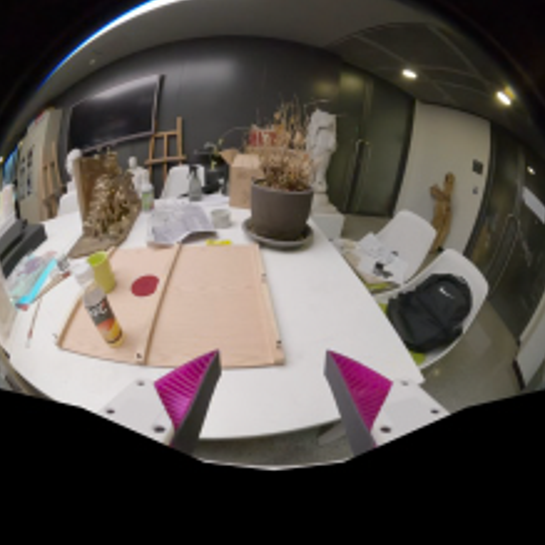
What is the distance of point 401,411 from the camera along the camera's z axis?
66mm

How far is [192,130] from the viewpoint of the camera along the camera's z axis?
2069 millimetres

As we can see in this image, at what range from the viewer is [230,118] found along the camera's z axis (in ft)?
6.848

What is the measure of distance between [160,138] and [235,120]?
0.945 metres

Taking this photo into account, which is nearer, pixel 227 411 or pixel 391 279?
pixel 227 411

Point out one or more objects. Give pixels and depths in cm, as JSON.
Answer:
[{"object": "bottle", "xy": [103, 312], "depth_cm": 31.0}, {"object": "potted plant", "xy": [282, 200], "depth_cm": 66.8}, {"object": "wooden board", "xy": [200, 299], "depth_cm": 51.8}, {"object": "white table", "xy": [319, 307], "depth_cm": 54.1}]

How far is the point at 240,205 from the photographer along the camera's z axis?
3.487 ft

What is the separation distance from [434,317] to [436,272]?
31.4 cm

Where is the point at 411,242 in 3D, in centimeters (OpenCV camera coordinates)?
(92.0, -19.8, 121.5)

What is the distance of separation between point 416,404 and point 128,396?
13.5 cm

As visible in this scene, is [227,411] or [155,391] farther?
[227,411]

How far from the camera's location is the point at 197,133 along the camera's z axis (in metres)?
2.102

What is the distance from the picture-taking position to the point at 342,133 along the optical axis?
2662 mm

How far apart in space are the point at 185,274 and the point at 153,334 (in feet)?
0.736

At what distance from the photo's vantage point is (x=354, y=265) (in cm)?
125.3

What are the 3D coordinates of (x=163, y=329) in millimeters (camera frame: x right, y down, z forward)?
(-241, 126, 424)

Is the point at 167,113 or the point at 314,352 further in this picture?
the point at 167,113

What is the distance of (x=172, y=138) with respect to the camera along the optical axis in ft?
6.725
